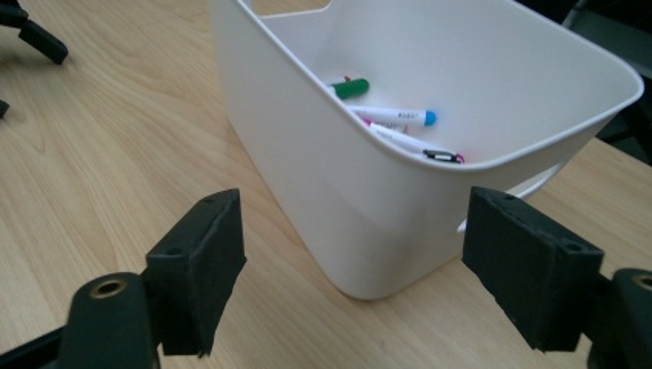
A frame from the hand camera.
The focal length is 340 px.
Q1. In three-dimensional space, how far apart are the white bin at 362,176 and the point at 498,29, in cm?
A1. 18.6 centimetres

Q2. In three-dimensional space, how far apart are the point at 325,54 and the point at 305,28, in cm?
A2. 3.8 centimetres

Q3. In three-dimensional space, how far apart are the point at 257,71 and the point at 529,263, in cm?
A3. 17.8 centimetres

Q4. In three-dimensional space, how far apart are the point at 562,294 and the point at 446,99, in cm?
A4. 26.6 centimetres

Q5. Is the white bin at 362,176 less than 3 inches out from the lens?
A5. no

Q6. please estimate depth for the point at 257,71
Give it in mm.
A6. 202 millimetres

